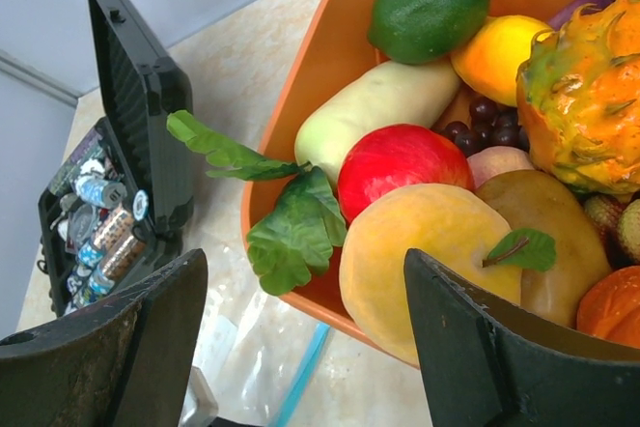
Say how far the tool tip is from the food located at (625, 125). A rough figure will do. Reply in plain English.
About 6 inches from the food located at (625, 125).
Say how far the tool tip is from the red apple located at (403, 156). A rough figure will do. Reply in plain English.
About 4 inches from the red apple located at (403, 156).
